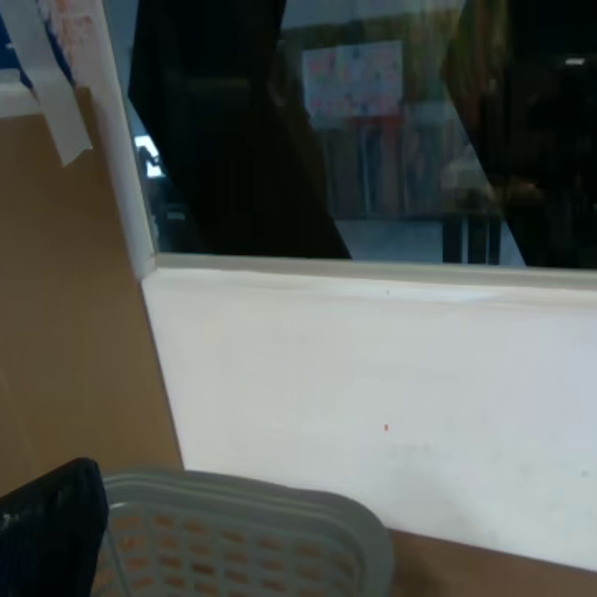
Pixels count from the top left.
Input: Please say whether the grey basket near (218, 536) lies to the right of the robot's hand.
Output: No.
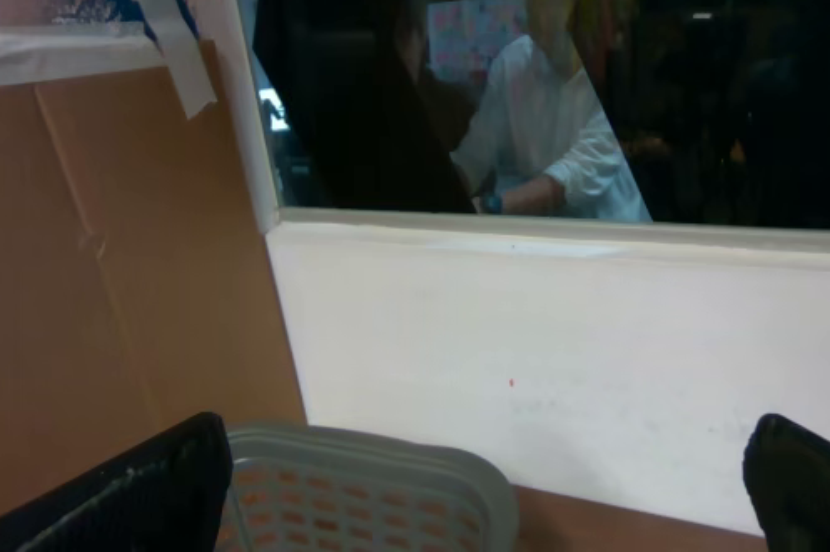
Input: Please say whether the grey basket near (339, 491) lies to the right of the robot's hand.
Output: No.
